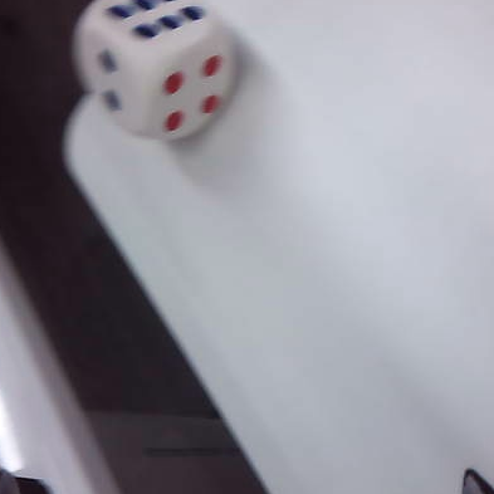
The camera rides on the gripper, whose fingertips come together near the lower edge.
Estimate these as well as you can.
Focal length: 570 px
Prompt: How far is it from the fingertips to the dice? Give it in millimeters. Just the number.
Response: 327

